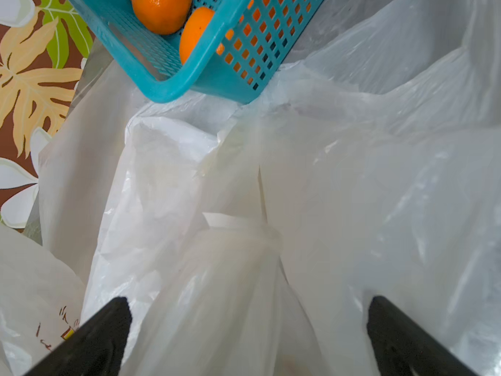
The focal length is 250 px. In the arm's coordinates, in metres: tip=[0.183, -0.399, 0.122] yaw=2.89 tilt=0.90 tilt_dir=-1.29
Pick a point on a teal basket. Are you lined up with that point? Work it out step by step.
Teal basket: at (264, 7)
Where the gripper would land if lowered straight down: (324, 280)
Offset right in the image ≈ 0.000 m
Offset up in the image ≈ 0.161 m
Image right, in the arm's axes = (cos(yaw), sin(yaw)) = (cos(2.89), sin(2.89)) = (-0.969, 0.249)
Image up, in the arm's axes = (-sin(yaw), cos(yaw)) = (-0.249, -0.969)
Move = offset right * image right + offset up * image up = 0.000 * (-0.969, 0.249) + 0.161 * (-0.249, -0.969) = (-0.040, -0.156) m
Goal = tip + move = (0.183, -0.399) + (-0.040, -0.156) = (0.143, -0.555) m
Distance to move = sqrt((-0.040)^2 + (-0.156)^2) = 0.161 m
Lined up (within 0.02 m)? 0.161 >= 0.02, so no
